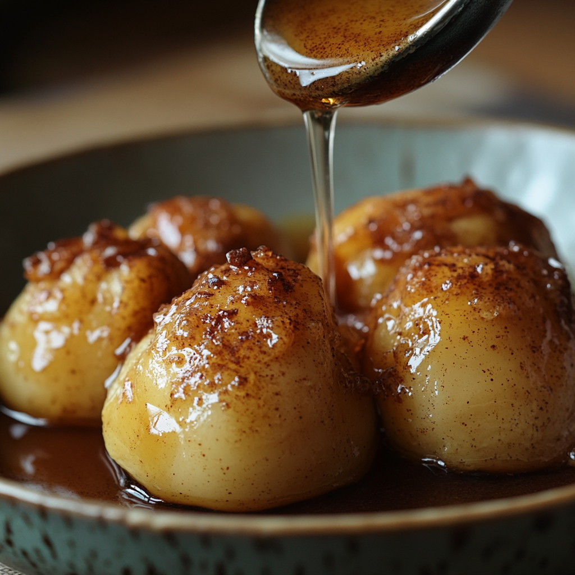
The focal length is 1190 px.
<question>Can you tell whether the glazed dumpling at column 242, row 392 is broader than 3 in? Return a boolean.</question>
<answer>False</answer>
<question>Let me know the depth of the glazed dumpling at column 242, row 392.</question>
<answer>About 221 mm.</answer>
